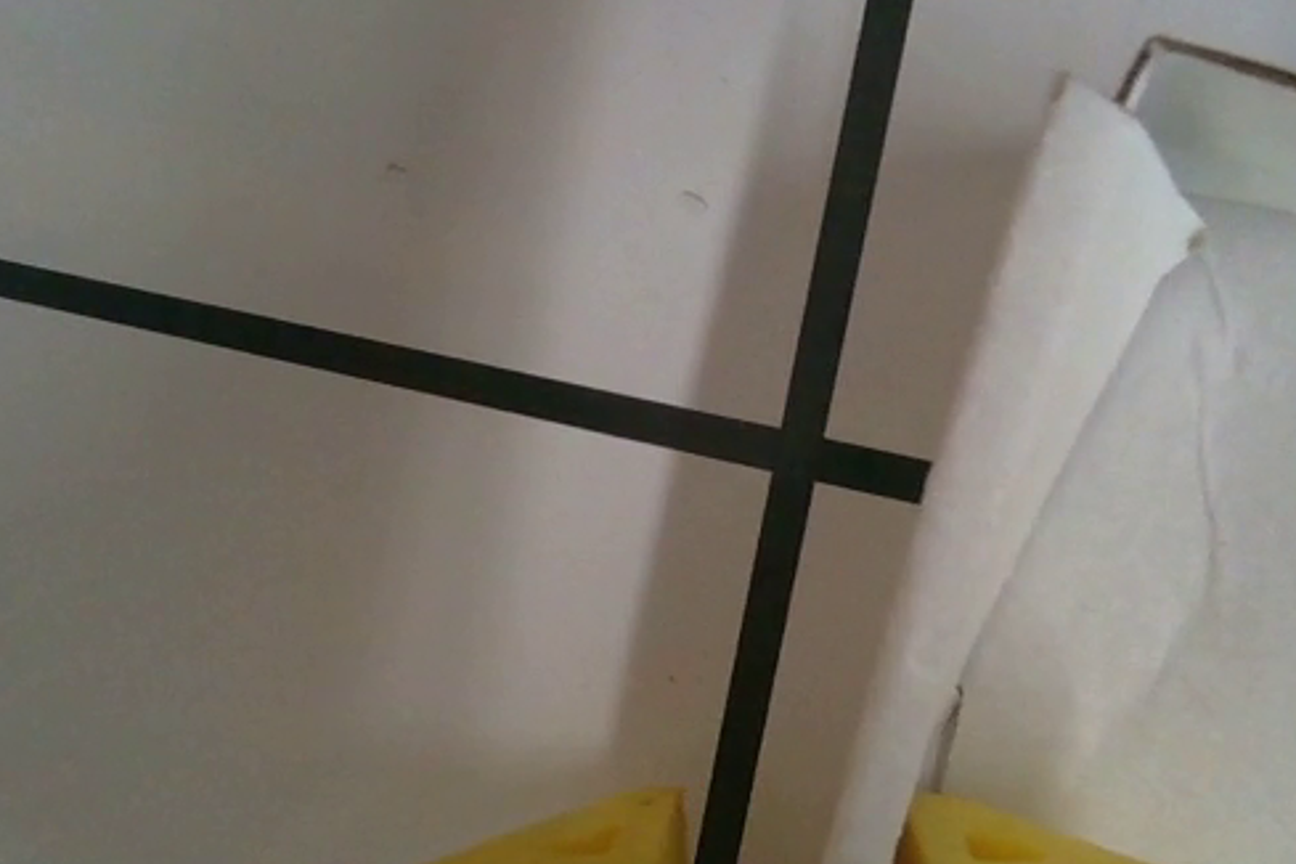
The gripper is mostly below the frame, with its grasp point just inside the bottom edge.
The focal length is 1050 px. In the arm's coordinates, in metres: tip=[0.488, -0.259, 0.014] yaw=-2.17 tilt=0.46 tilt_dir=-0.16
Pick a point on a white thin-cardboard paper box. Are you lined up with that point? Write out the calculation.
White thin-cardboard paper box: at (1270, 560)
Spot straight below the gripper: (798, 824)
Offset right in the image ~ 0.039 m
Offset up in the image ~ 0.026 m
Image right, in the arm's axes = (cos(yaw), sin(yaw)) = (cos(-2.17), sin(-2.17)) = (-0.564, -0.826)
Image up, in the arm's axes = (-sin(yaw), cos(yaw)) = (0.826, -0.564)
Move = offset right * image right + offset up * image up = 0.039 * (-0.564, -0.826) + 0.026 * (0.826, -0.564) = (-0.001, -0.047) m
New position = tip + move = (0.488, -0.259) + (-0.001, -0.047) = (0.487, -0.306) m
Length of the move = sqrt((-0.001)**2 + (-0.047)**2) = 0.047 m
Lined up (within 0.02 m)? 0.047 >= 0.02, so no
